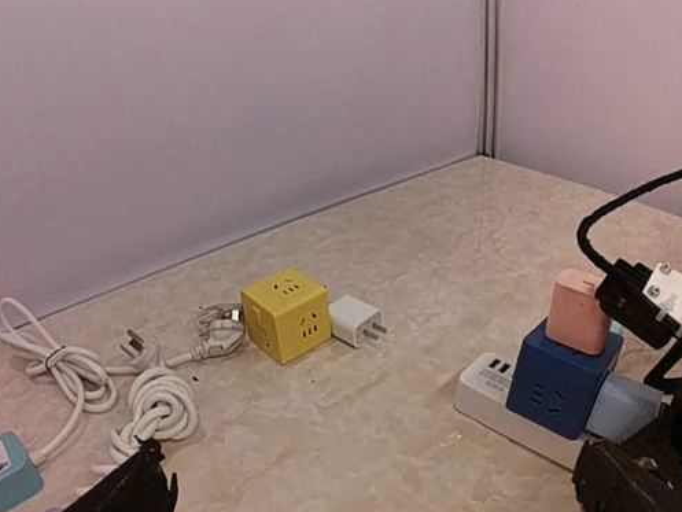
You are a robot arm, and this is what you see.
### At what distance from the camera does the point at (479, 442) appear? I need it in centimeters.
The point at (479, 442) sits about 33.9 centimeters away.

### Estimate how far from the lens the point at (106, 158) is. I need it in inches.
Roughly 21.3 inches.

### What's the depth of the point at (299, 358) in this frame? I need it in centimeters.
Depth: 44.3 centimeters.

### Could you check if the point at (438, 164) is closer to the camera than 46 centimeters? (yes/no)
no

